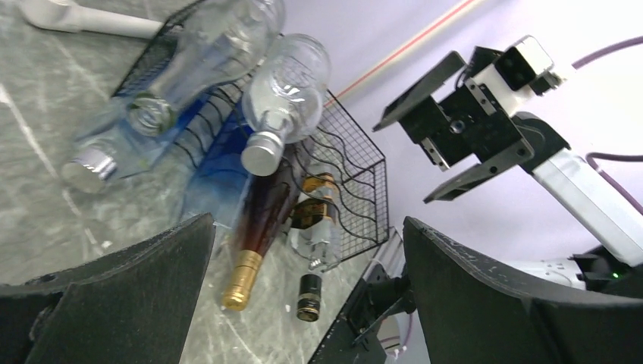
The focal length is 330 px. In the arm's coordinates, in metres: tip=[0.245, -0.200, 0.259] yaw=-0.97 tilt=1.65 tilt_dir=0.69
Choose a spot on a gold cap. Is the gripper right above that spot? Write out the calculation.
Gold cap: at (249, 261)
Where the gripper would land: (86, 348)
Error right in the image: about 0.103 m
Error up in the image: about 0.114 m
Image right, in the arm's axes = (cos(yaw), sin(yaw)) = (cos(-0.97), sin(-0.97)) = (0.565, -0.825)
Image up, in the arm's axes = (-sin(yaw), cos(yaw)) = (0.825, 0.565)
Move = error right * image right + error up * image up = 0.103 * (0.565, -0.825) + 0.114 * (0.825, 0.565) = (0.152, -0.021) m
Target = tip + move = (0.245, -0.200) + (0.152, -0.021) = (0.397, -0.221) m
Length of the move = sqrt(0.152^2 + (-0.021)^2) = 0.153 m
Lined up (within 0.02 m)? 0.153 >= 0.02, so no
